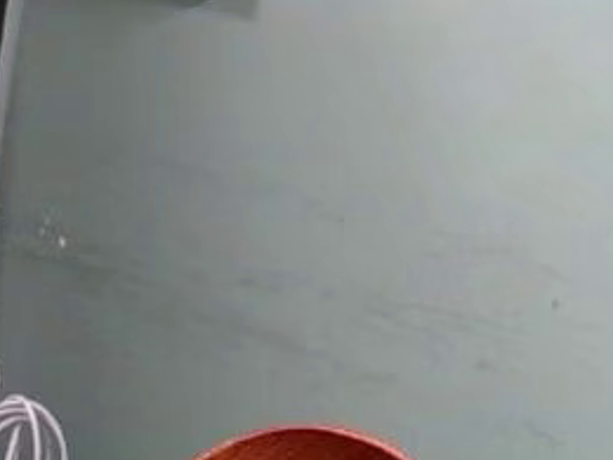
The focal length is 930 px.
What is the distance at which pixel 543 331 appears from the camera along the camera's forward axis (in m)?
0.81

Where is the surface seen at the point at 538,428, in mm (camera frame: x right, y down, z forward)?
(197, 169, 822)

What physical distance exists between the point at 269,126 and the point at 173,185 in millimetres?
117

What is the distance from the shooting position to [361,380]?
0.87 meters

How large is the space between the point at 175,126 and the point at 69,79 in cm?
13.3

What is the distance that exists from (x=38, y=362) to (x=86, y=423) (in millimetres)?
83

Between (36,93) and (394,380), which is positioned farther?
(36,93)

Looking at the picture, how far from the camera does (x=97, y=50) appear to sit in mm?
931

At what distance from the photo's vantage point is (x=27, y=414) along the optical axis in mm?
358

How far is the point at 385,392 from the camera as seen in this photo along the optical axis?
2.827 ft

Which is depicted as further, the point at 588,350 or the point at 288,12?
the point at 288,12

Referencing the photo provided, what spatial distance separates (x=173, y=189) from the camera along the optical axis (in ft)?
3.00

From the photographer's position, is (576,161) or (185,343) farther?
(185,343)

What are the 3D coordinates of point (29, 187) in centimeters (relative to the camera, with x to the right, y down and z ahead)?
(-29.5, -4.5, 96.9)

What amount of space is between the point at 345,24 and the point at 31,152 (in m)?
0.36

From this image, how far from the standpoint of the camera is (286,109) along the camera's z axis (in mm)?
872

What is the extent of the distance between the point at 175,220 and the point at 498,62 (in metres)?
0.34

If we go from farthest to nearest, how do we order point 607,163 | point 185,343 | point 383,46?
point 185,343, point 383,46, point 607,163

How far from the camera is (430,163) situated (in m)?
0.83

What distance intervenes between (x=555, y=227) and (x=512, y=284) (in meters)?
0.06

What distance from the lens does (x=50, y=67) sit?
950mm

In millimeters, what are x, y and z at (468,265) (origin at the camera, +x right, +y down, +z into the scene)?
(140, 30, 830)

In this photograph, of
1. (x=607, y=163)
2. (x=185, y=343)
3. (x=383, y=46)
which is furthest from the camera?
(x=185, y=343)
